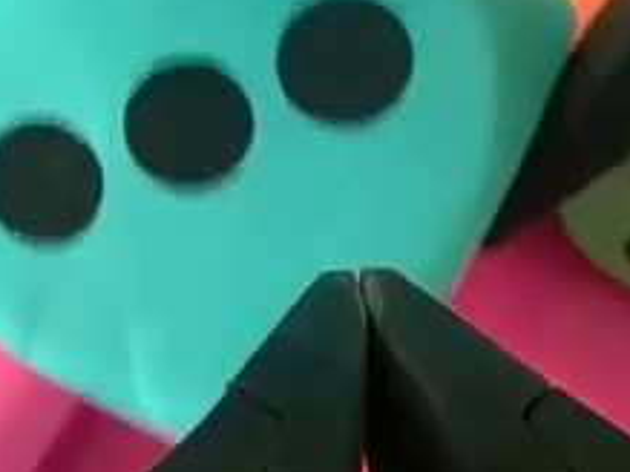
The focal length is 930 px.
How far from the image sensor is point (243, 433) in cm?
6.8

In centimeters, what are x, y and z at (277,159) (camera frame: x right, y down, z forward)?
(-0.5, -1.0, 11.7)

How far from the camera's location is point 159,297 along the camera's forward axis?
122mm

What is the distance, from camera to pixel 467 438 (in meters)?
0.070

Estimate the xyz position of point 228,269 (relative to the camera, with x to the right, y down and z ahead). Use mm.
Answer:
(-11, 4, 121)

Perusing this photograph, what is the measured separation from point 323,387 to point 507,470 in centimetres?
1.7

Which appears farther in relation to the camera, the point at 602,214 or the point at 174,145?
the point at 602,214

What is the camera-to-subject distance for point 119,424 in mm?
243

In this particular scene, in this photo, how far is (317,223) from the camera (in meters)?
0.120

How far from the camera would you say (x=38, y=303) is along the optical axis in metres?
0.123

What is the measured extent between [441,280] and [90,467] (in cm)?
14.5

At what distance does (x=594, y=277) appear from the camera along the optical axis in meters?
0.261

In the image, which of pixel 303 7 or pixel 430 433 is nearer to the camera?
pixel 430 433

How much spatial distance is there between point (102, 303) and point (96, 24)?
0.036 metres

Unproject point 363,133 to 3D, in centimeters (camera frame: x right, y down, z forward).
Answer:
(0.6, -1.3, 11.7)

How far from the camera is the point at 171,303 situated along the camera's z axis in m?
0.122

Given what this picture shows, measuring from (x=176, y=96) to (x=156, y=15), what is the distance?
0.010m

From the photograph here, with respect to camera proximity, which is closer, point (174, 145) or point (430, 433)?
point (430, 433)

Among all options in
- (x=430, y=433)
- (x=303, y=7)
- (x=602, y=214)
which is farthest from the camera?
(x=602, y=214)

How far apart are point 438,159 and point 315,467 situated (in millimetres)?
62

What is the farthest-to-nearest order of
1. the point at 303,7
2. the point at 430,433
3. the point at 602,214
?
1. the point at 602,214
2. the point at 303,7
3. the point at 430,433

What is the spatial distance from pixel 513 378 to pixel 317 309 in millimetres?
23

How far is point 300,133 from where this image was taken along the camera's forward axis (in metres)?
0.116
